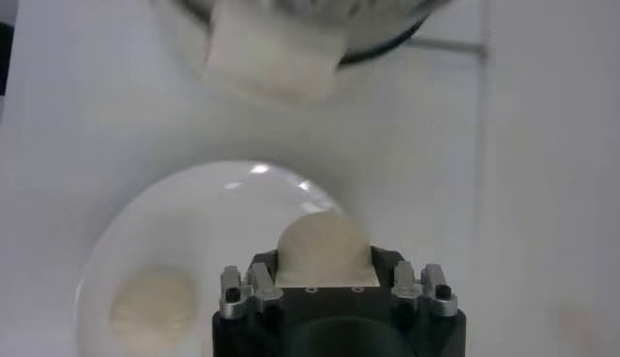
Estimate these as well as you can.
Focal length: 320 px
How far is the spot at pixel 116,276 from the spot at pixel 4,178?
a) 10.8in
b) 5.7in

b)

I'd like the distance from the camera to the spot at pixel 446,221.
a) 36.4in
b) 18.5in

b)

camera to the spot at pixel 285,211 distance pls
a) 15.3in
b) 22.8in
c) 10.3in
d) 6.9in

a)

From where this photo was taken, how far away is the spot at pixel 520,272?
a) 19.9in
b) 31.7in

a)

